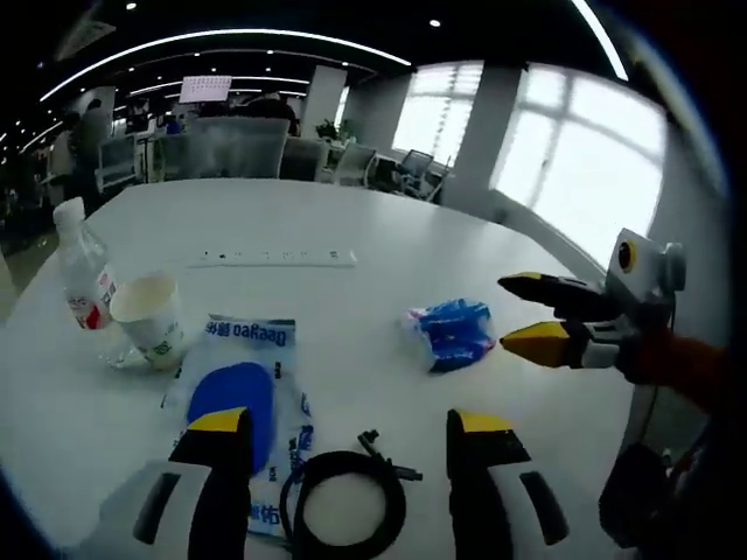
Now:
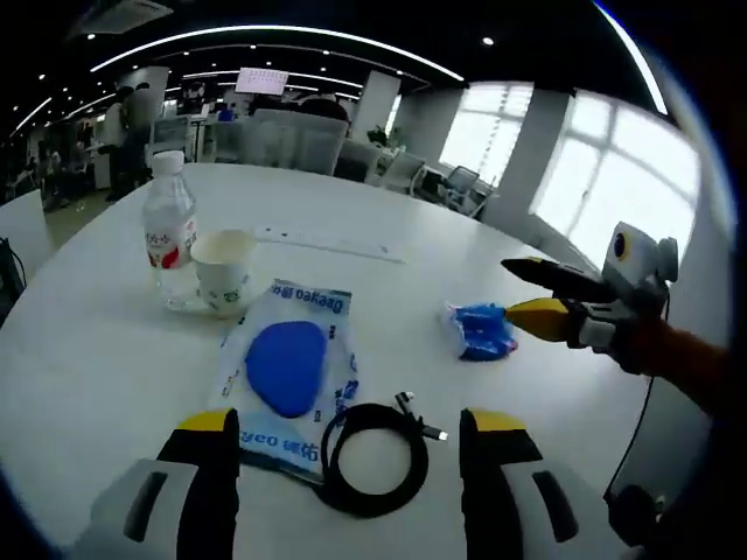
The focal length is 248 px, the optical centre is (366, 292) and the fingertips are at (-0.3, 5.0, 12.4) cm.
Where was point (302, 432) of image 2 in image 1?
[258, 494]
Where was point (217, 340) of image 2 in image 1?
[157, 398]
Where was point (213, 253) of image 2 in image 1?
[132, 307]
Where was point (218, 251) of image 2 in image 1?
[138, 302]
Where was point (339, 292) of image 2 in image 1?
[280, 321]
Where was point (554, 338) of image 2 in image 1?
[555, 364]
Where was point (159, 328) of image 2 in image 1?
[104, 389]
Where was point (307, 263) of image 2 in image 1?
[247, 287]
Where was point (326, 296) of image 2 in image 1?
[266, 329]
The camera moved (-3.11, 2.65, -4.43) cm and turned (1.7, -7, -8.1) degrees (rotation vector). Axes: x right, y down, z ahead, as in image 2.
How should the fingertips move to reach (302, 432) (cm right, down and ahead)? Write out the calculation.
Match in image 1: (258, 494)
Lens distortion: too large to triangulate
Estimated depth ≈ 18.1 cm
Right of the camera ≈ -5.5 cm
Down from the camera ≈ 11.9 cm
Offset = (right, down, depth) - fingertips = (-5.5, 11.9, 18.1) - (-0.3, 5.0, 12.4) = (-5.2, 6.9, 5.7) cm
Between the fingers? no
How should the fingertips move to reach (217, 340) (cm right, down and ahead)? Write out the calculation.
Match in image 1: (157, 398)
Lens distortion: too large to triangulate
Estimated depth ≈ 22.8 cm
Right of the camera ≈ -16.0 cm
Down from the camera ≈ 5.1 cm
Offset = (right, down, depth) - fingertips = (-16.0, 5.1, 22.8) - (-0.3, 5.0, 12.4) = (-15.7, 0.1, 10.4) cm
Between the fingers? no
